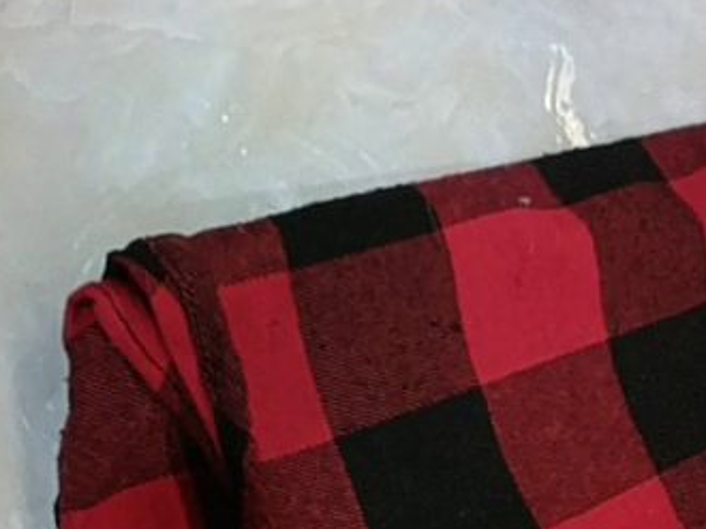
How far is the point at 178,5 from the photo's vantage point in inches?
7.54

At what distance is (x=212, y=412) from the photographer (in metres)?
0.15

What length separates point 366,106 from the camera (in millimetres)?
196

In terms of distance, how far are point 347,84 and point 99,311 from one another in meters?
0.09

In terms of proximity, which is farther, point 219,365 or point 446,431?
point 446,431

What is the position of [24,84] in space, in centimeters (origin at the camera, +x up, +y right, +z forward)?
(4.9, -8.7, 17.7)

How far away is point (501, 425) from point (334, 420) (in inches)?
1.64

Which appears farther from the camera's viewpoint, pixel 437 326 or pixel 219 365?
pixel 437 326

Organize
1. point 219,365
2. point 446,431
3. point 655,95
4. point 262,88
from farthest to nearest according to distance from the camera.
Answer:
point 655,95
point 262,88
point 446,431
point 219,365

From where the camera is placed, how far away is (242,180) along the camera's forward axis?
184 mm

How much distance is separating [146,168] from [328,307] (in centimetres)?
6.0

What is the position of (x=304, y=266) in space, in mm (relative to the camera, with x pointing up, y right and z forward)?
(0, -11, 161)

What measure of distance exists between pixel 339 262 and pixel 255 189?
0.116ft

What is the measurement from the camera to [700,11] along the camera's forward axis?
0.771ft

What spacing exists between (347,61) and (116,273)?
0.09 meters

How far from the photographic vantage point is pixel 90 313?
148mm

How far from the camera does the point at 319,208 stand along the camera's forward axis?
0.17 m

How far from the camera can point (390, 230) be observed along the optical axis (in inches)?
6.63

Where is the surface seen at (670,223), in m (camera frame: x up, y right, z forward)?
(0.011, 0.088, 0.188)

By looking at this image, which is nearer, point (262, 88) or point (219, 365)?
point (219, 365)

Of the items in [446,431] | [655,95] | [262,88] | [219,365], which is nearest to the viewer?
[219,365]

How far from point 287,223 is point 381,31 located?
0.07m

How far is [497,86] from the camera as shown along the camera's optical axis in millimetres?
206
